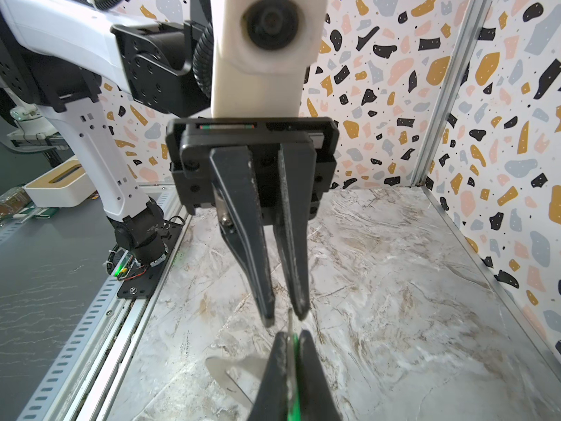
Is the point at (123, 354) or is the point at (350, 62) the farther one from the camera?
The point at (350, 62) lies farther out.
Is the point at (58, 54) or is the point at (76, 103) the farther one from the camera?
The point at (76, 103) lies farther out.
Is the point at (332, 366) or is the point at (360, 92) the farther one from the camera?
The point at (360, 92) lies farther out.
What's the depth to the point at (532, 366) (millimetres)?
It's about 371 mm away.
